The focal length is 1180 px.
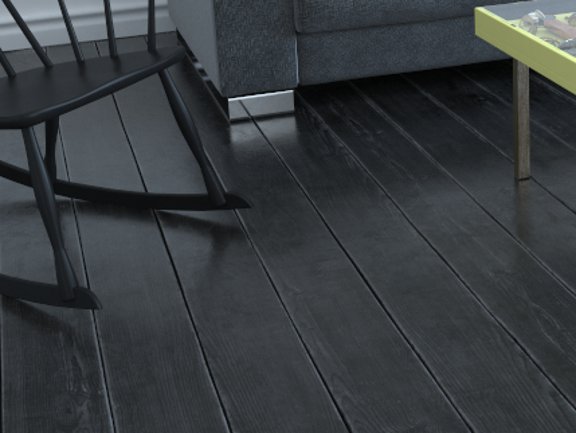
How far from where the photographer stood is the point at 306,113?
10.9 ft

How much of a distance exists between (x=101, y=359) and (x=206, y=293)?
26cm

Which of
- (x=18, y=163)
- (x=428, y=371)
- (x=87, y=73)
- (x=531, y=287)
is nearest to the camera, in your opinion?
(x=428, y=371)

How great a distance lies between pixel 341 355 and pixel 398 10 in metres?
1.42

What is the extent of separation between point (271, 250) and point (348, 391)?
1.90 feet

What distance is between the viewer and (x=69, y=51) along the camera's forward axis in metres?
4.13

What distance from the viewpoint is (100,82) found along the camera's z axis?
91.5 inches

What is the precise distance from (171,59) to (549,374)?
3.38 ft

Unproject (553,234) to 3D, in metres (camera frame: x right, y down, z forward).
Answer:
(0.56, 0.04, 2.47)

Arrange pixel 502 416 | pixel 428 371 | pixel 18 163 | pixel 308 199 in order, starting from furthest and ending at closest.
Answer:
1. pixel 18 163
2. pixel 308 199
3. pixel 428 371
4. pixel 502 416

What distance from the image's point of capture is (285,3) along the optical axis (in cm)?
318

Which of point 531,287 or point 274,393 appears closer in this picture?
point 274,393

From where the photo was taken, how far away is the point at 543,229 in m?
2.50

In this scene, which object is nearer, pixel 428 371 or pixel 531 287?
pixel 428 371

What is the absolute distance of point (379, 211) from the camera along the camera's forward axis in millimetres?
2644

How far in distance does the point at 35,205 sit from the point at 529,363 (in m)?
1.32

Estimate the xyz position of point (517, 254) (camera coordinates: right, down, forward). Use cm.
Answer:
(46, 8, 240)

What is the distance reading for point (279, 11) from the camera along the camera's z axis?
3188 mm

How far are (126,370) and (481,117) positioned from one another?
1443 mm

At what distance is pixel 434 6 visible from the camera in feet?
10.7

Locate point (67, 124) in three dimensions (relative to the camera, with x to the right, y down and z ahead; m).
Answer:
(-0.62, -0.26, 3.38)

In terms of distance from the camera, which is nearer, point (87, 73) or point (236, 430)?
point (236, 430)

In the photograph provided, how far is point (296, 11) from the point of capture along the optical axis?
319cm
